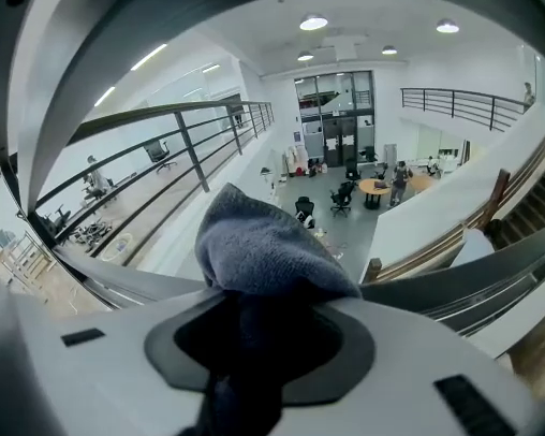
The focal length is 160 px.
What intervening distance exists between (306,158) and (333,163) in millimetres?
1547

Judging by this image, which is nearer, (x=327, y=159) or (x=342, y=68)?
(x=342, y=68)

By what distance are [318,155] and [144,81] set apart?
814.5 centimetres

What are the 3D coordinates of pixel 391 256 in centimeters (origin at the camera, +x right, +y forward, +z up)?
(191.7, 234.3, -63.7)

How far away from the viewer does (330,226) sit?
16.358ft

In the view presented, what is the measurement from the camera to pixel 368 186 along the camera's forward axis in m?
4.95

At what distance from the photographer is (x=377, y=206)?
17.213 ft

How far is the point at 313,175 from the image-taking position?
8.01 metres

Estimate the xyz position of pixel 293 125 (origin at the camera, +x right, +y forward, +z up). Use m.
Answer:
(1.050, 6.945, 4.342)

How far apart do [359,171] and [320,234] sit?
442.0 cm

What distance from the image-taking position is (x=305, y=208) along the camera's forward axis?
443.1 centimetres

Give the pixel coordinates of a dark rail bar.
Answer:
(462, 286)

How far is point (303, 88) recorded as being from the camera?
20.154ft

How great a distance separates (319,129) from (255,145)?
5.52 m

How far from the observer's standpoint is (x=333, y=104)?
6.43m

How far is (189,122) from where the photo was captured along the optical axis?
13.947ft

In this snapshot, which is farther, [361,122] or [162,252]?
[361,122]

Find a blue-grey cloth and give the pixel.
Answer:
(264, 242)

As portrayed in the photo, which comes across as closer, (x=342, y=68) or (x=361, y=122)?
(x=342, y=68)
